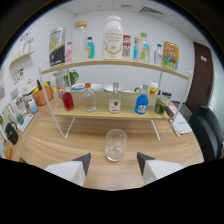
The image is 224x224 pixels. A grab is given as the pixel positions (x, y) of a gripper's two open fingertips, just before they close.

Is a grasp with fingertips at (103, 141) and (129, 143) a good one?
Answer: Yes

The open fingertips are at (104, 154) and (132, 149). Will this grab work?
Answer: No

